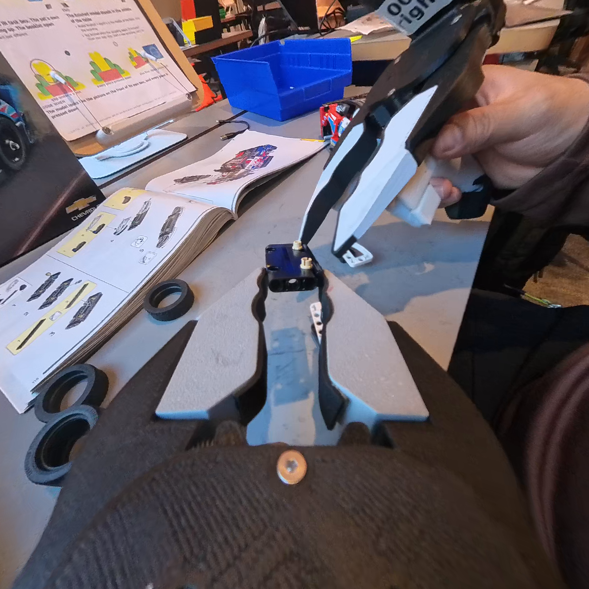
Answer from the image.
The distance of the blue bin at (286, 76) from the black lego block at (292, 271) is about 86.3 centimetres.
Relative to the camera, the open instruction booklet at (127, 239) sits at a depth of 28.7 centimetres.
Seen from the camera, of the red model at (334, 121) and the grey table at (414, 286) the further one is the red model.
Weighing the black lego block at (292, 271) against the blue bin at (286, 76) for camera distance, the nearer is the black lego block.
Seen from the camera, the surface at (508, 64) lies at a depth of 52.9 centimetres.
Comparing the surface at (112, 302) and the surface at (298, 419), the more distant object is the surface at (112, 302).
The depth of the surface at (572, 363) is 18.7 centimetres.
